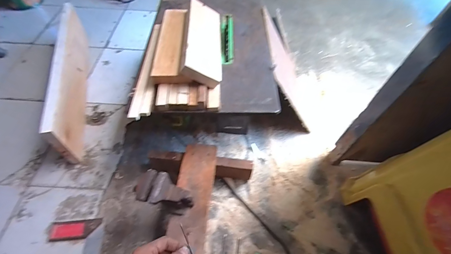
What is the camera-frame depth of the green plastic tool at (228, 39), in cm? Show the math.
Opposite edges: (227, 14), (228, 64)
Physical size parallel to the image plane ≈ 13.8 cm
Apparent size = √((228 − 227)² + (64 − 14)²) = 50 px
Focal length ≈ 230 px
Depth = focal length × physical size ÷ apparent size = 230 × 13.8 ÷ 50 = 63.5 cm
